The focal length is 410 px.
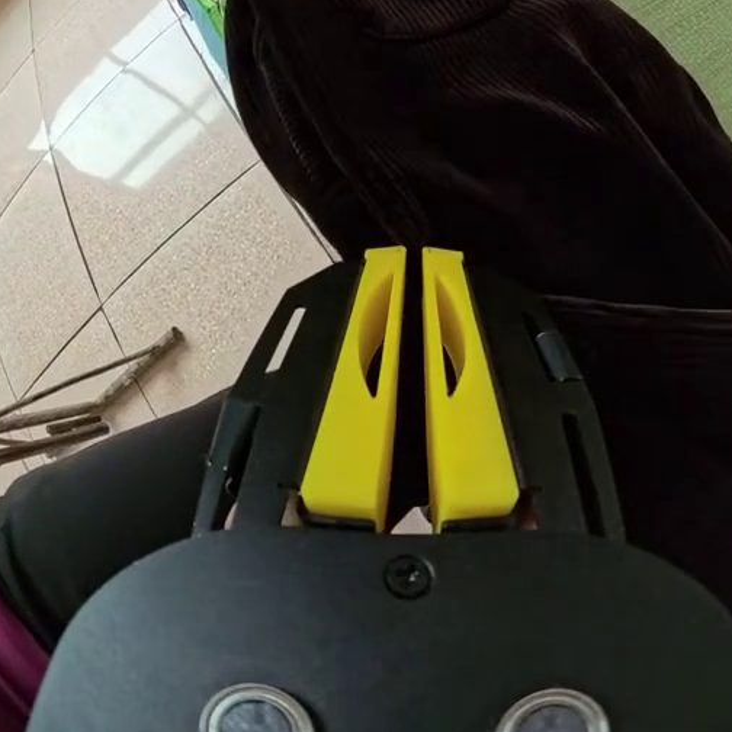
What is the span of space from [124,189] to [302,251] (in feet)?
2.368

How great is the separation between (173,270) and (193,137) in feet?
1.383

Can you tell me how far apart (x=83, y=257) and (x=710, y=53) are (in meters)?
1.707

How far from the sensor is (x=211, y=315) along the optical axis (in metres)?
1.131

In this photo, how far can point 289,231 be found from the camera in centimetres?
103.8

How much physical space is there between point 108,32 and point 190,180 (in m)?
0.973

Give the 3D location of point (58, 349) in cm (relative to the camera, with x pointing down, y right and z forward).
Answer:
(0.4, -114.9, 131.0)

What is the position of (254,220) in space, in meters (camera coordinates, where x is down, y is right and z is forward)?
(-0.390, -0.316, 1.058)

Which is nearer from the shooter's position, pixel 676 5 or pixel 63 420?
pixel 676 5

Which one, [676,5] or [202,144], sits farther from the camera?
[202,144]

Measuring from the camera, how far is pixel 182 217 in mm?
1114

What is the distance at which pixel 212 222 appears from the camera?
1091mm

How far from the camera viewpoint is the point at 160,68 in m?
1.088

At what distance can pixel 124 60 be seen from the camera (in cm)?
112.6

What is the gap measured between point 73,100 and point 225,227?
3.467ft

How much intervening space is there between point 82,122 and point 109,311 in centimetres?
78.3

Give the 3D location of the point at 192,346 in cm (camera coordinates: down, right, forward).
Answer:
(-4.0, -51.2, 116.0)

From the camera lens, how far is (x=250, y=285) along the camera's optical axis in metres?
1.088

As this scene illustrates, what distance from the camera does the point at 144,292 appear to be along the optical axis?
1.180 m

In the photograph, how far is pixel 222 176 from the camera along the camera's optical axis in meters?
1.065
